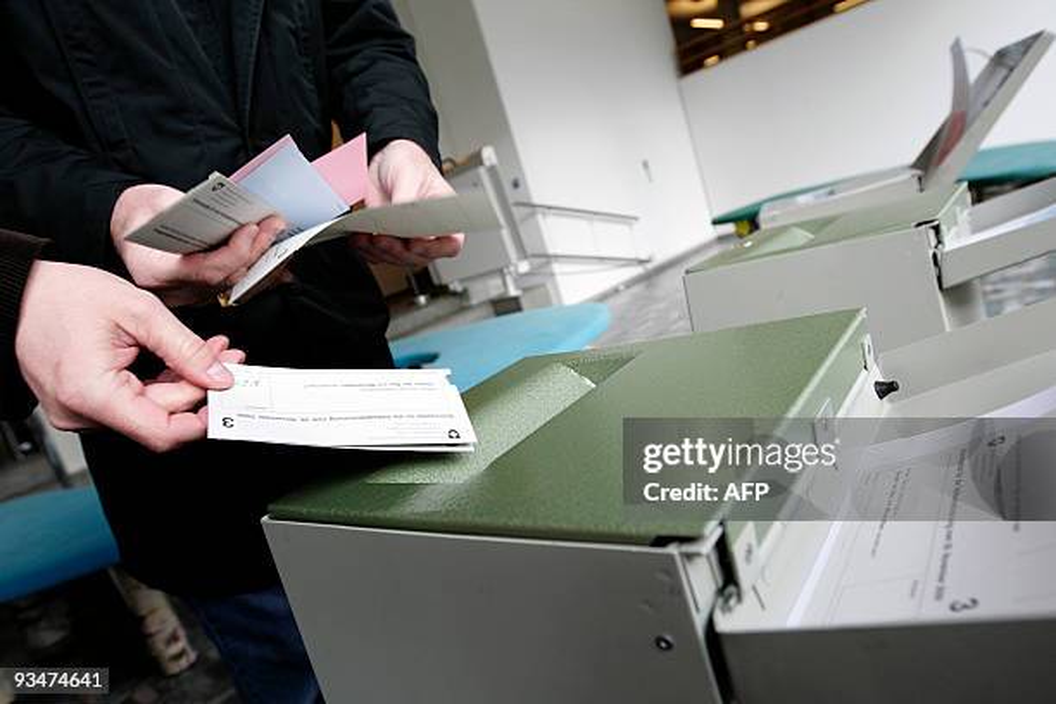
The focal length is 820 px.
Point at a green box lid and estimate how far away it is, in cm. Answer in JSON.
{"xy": [582, 435], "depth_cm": 43.4}
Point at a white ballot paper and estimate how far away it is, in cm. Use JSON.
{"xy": [344, 409], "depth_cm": 45.0}
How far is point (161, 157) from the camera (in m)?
0.628
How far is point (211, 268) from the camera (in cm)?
51.1
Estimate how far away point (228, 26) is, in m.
0.658
